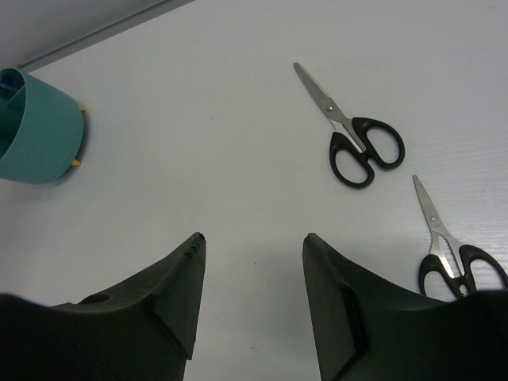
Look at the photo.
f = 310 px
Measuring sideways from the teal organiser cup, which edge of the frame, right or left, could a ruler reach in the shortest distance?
left
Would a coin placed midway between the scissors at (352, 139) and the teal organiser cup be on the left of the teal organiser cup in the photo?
no
